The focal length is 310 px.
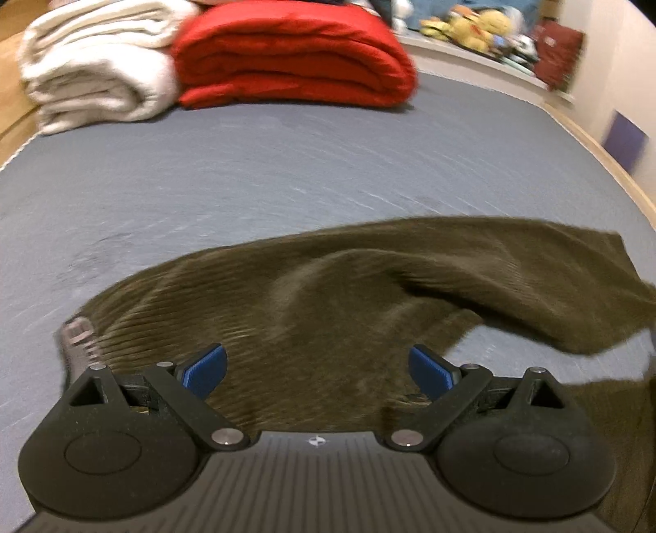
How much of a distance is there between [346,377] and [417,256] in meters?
0.15

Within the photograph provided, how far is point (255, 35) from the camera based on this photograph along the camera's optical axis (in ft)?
1.59

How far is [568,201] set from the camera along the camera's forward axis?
0.50m

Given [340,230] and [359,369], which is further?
[340,230]

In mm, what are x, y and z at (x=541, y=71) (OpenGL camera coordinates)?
(1032, 947, -888)

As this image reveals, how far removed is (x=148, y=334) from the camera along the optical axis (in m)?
0.24

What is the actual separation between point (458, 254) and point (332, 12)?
0.59m

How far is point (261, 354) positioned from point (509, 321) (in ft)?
0.90

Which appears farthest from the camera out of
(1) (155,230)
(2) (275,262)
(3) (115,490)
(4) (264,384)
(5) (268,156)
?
(5) (268,156)

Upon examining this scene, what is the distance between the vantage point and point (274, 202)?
16.05 inches

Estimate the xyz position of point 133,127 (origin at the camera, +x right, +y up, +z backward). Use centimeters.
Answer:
(-45.0, 36.0, -58.0)

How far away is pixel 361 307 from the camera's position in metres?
0.28

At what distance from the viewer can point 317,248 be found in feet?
1.07

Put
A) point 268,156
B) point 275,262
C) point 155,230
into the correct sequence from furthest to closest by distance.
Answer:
point 268,156, point 155,230, point 275,262

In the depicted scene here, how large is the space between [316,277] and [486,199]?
0.35 meters

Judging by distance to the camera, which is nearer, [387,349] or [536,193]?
[387,349]

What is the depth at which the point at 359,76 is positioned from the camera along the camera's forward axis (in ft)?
1.92

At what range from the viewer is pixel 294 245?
32.5 cm

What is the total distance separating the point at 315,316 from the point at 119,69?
0.72m

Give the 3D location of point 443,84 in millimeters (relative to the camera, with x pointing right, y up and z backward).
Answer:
(465, 714, -914)

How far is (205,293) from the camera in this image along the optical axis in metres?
0.28

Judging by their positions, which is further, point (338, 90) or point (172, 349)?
point (338, 90)

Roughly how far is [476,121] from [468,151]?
0.25 m
